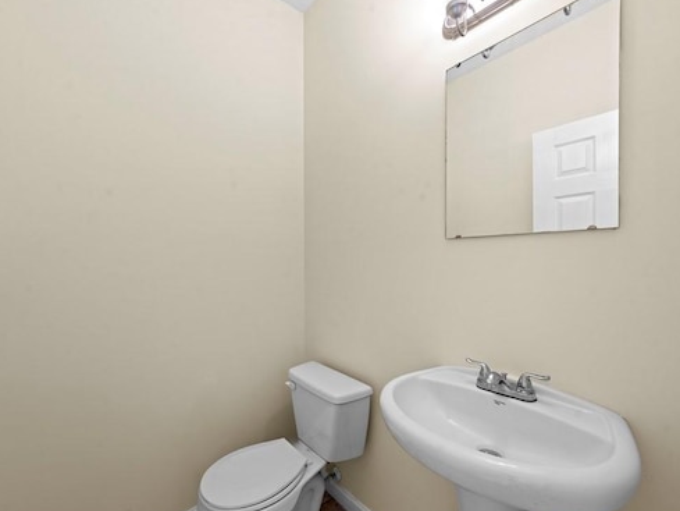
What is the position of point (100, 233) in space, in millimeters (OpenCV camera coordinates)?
(-868, -78, 1158)

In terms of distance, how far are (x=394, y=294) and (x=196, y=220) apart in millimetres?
870

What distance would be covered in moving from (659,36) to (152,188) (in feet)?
5.00

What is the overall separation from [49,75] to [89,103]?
4.9 inches

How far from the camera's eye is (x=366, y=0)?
1382mm

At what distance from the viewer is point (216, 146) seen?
142 centimetres

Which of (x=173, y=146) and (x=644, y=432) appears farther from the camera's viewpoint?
(x=173, y=146)

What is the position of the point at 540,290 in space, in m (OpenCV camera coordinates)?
(0.54, 0.10, 0.90)

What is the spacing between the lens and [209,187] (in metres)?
1.40

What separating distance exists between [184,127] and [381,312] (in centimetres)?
111

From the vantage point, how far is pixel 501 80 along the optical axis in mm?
989

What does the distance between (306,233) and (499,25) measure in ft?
3.59

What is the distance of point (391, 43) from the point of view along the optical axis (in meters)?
1.29

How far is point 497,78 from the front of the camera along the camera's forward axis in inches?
39.3

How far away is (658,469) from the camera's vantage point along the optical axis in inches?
28.7

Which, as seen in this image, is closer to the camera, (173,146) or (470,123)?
(470,123)

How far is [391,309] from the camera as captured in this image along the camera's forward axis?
1.28 m

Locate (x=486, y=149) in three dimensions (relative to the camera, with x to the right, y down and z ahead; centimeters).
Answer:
(44, -32, 102)

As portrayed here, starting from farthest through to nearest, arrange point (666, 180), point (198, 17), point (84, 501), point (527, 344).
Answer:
point (198, 17), point (84, 501), point (527, 344), point (666, 180)

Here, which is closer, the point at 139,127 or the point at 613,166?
the point at 613,166

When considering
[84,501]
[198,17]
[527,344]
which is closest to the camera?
[527,344]

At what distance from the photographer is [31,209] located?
103cm

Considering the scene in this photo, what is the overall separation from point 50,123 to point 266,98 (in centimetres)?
85
